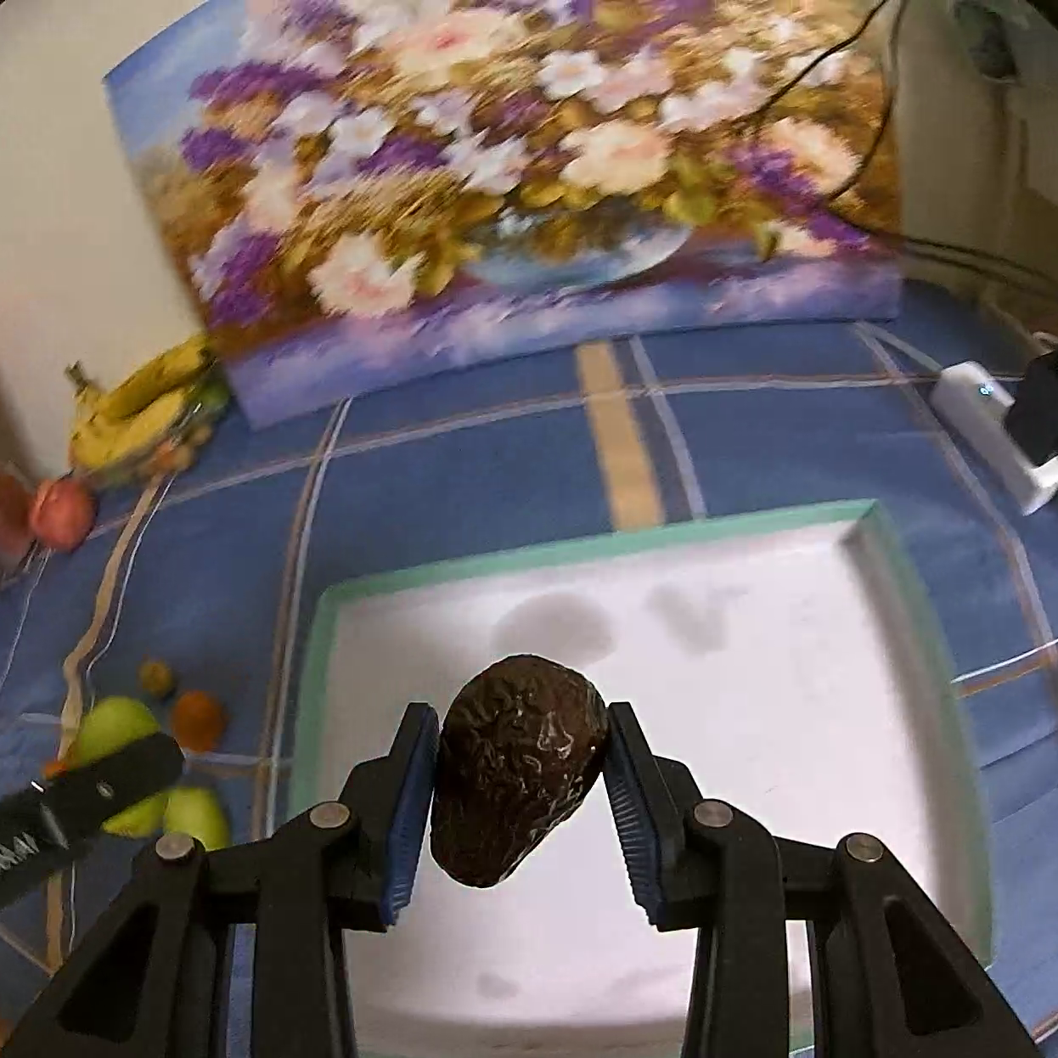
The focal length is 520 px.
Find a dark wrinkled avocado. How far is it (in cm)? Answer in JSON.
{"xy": [523, 734], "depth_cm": 9.9}
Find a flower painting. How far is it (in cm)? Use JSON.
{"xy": [372, 185], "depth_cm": 27.8}
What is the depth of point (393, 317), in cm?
35.6
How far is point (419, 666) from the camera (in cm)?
25.9
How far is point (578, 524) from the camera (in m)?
0.28
